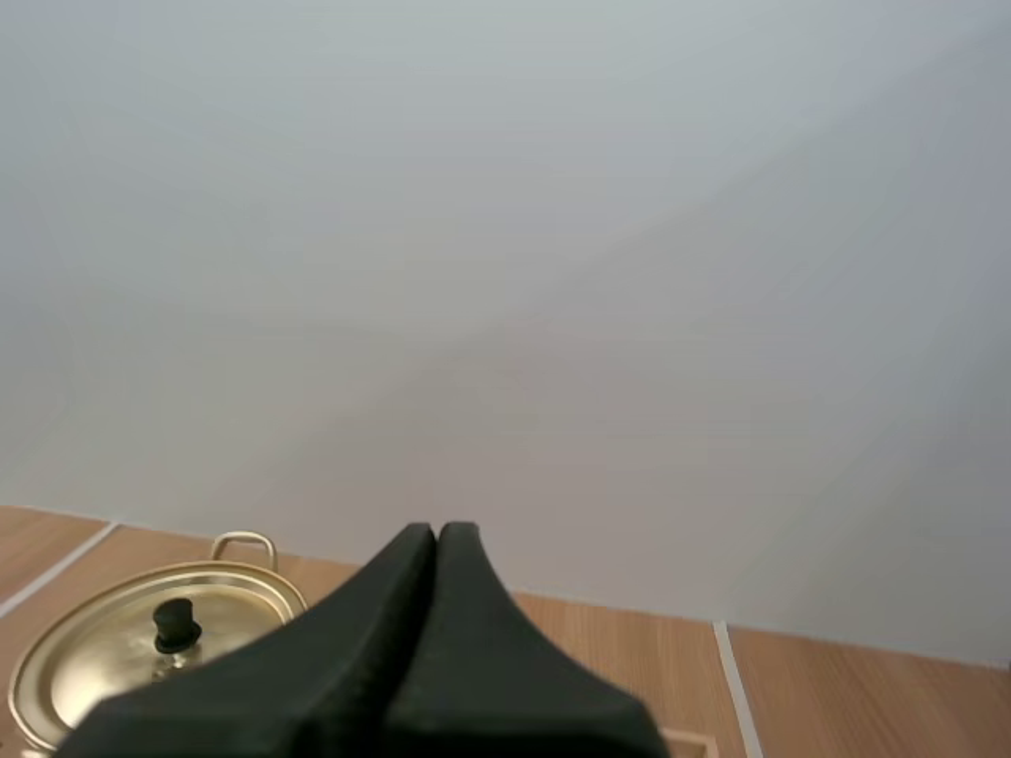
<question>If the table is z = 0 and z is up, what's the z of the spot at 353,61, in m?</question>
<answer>0.446</answer>
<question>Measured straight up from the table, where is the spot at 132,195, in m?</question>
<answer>0.335</answer>
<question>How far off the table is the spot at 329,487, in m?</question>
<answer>0.082</answer>
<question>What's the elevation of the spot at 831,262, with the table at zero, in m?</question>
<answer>0.338</answer>
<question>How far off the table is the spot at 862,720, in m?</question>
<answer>0.000</answer>
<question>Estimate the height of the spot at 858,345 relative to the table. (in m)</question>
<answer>0.279</answer>
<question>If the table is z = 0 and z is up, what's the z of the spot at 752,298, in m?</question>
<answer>0.306</answer>
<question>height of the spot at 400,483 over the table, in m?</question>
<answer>0.098</answer>
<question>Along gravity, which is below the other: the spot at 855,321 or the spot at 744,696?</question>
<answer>spot at 744,696</answer>
